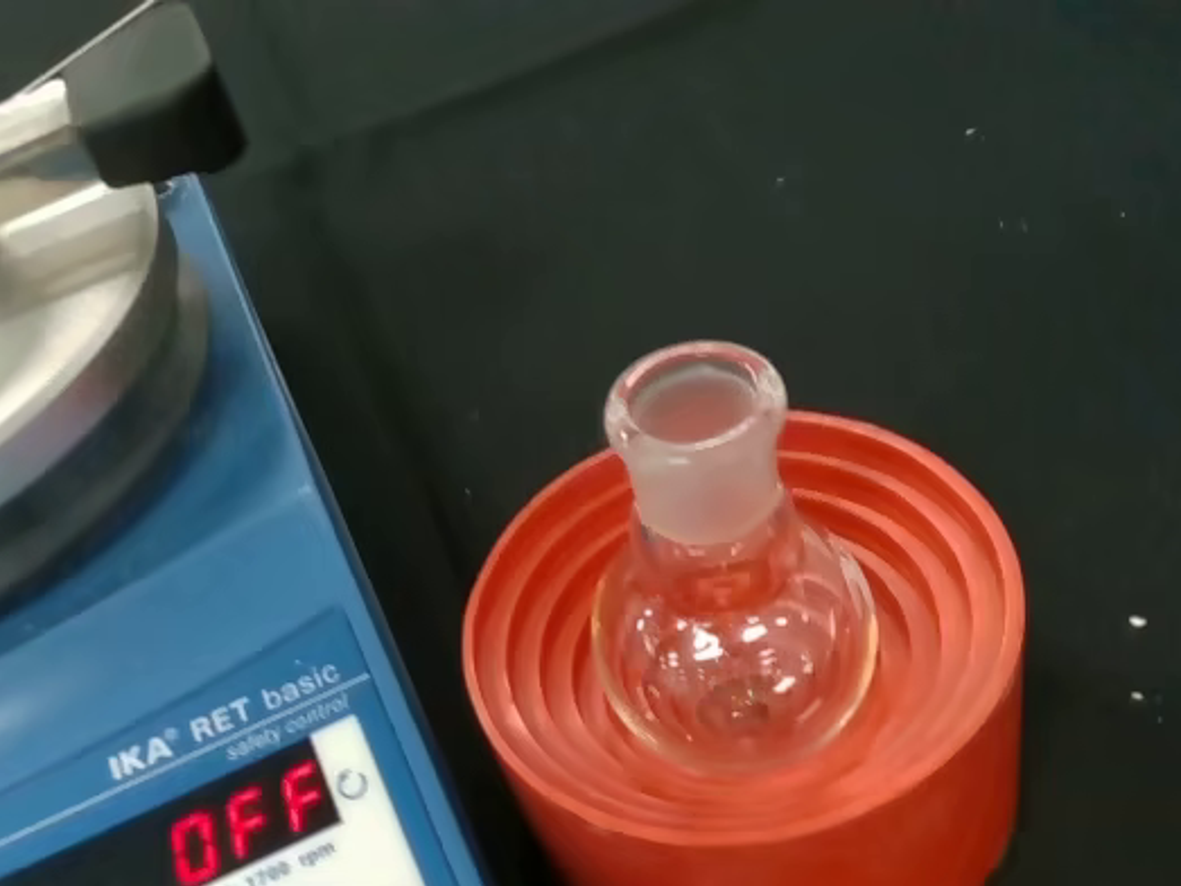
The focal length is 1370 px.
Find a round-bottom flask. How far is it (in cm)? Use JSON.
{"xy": [725, 595], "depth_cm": 22.2}
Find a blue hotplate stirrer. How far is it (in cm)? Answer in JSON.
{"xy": [71, 744], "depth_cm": 24.1}
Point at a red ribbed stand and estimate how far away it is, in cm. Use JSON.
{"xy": [748, 837], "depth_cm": 20.5}
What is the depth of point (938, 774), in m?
0.206
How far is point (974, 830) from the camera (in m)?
0.227
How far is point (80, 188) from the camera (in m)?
0.276
